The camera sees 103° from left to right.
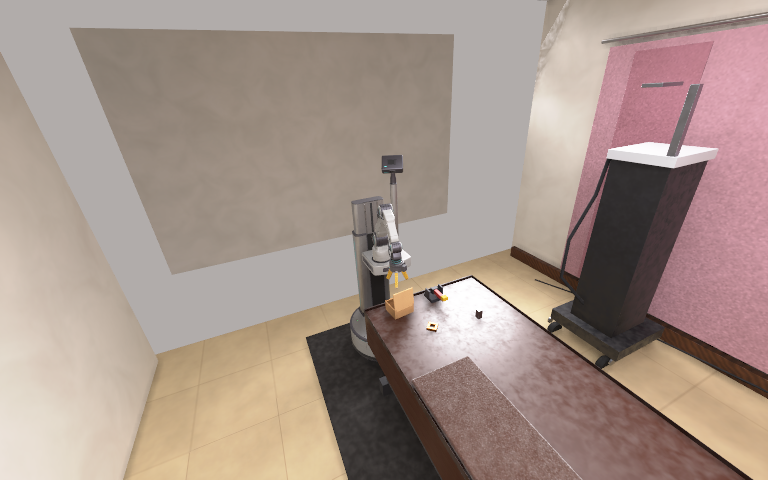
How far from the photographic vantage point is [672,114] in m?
2.167

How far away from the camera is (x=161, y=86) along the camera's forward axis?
10.655 feet

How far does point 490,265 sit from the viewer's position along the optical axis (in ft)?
12.416

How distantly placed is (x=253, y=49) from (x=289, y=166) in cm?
135.0

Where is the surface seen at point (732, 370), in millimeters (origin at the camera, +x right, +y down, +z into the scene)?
(2505, 938, 2188)

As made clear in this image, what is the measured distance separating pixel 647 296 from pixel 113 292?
3949 millimetres

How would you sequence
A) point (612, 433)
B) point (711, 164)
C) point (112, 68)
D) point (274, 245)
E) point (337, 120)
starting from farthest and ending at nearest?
1. point (274, 245)
2. point (337, 120)
3. point (112, 68)
4. point (711, 164)
5. point (612, 433)

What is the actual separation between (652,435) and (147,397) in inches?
122.27

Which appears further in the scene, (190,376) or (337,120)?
(337,120)

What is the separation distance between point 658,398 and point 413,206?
373.0cm

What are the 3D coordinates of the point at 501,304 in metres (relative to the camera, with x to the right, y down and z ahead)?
(0.762, 0.418, 1.974)

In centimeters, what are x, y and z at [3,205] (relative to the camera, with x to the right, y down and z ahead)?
(-179.6, -16.3, 143.7)

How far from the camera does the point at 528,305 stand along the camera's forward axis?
120.37 inches

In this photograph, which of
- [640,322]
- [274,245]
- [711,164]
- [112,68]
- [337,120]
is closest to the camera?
[711,164]

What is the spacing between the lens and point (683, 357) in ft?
7.849

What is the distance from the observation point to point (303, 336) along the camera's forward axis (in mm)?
2829

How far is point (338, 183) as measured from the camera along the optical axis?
14.595 ft

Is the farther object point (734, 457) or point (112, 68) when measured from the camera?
point (112, 68)

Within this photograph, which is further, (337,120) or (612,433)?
(337,120)

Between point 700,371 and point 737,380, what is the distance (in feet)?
0.629

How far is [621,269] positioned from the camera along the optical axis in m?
2.137

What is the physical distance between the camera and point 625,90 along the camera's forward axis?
94.28 inches

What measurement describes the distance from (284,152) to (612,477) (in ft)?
13.491
